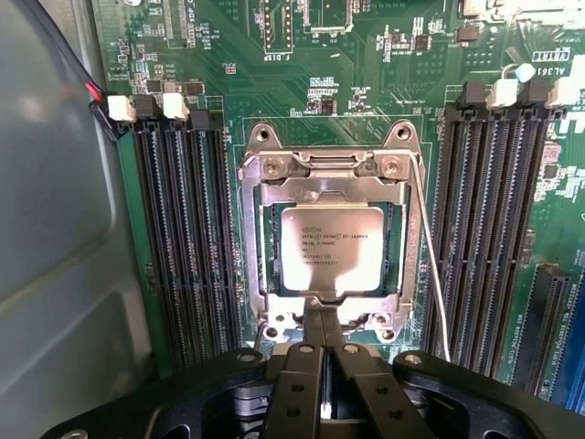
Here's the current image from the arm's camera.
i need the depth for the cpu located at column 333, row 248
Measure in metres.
~0.152 m.

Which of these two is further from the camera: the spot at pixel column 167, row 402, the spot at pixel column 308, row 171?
The spot at pixel column 308, row 171.

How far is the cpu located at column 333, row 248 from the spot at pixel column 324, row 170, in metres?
~0.033 m.

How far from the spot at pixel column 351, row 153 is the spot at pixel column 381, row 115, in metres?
~0.019 m.

